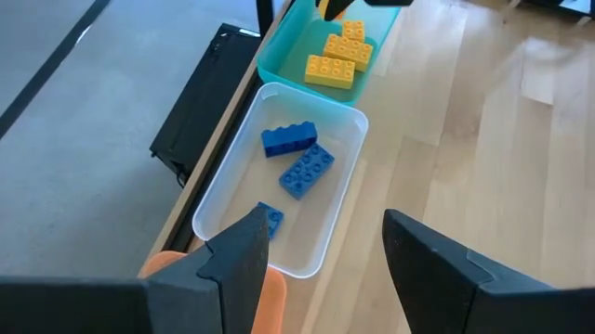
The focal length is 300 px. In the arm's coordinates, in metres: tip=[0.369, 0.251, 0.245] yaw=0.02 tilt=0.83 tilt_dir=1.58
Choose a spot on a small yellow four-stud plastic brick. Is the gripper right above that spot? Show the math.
Small yellow four-stud plastic brick: pixel (344, 49)
Going straight down, the gripper lands at: (308, 293)
Gap right in the picture ≈ 0.051 m
Gap up in the picture ≈ 0.304 m
Picture right, in the arm's axes = (cos(yaw), sin(yaw)) = (cos(0.02), sin(0.02)) = (1.000, 0.020)
Picture up, in the arm's axes = (-sin(yaw), cos(yaw)) = (-0.020, 1.000)
Move = gap right × picture right + gap up × picture up = 0.051 × (1.000, 0.020) + 0.304 × (-0.020, 1.000) = (0.045, 0.305) m
Goal = tip + move = (0.369, 0.251) + (0.045, 0.305) = (0.414, 0.556) m
Distance to move = √(0.045² + 0.305²) = 0.308 m
Lined up (within 0.02 m)? 0.308 ≥ 0.02, so no
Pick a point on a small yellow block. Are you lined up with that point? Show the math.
Small yellow block: pixel (329, 72)
Going straight down, the gripper lands at: (308, 293)
Gap right in the picture ≈ 0.029 m
Gap up in the picture ≈ 0.271 m
Picture right, in the arm's axes = (cos(yaw), sin(yaw)) = (cos(0.02), sin(0.02)) = (1.000, 0.020)
Picture up, in the arm's axes = (-sin(yaw), cos(yaw)) = (-0.020, 1.000)
Move = gap right × picture right + gap up × picture up = 0.029 × (1.000, 0.020) + 0.271 × (-0.020, 1.000) = (0.024, 0.272) m
Goal = tip + move = (0.369, 0.251) + (0.024, 0.272) = (0.393, 0.523) m
Distance to move = √(0.024² + 0.272²) = 0.273 m
Lined up (within 0.02 m)? 0.273 ≥ 0.02, so no
